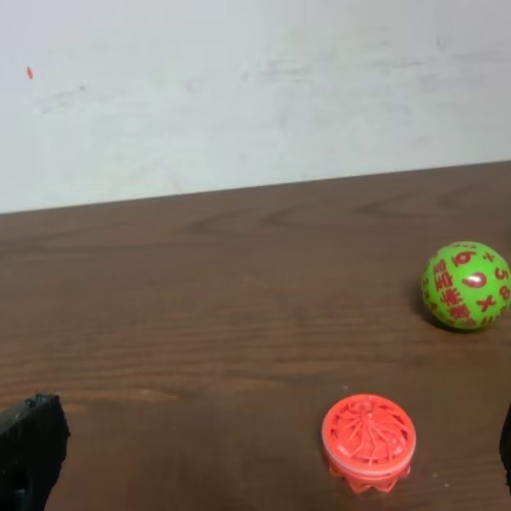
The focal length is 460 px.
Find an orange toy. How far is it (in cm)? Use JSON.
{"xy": [368, 427], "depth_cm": 26.0}
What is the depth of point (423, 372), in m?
0.33
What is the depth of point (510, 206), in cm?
52.7
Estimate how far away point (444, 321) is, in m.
0.34
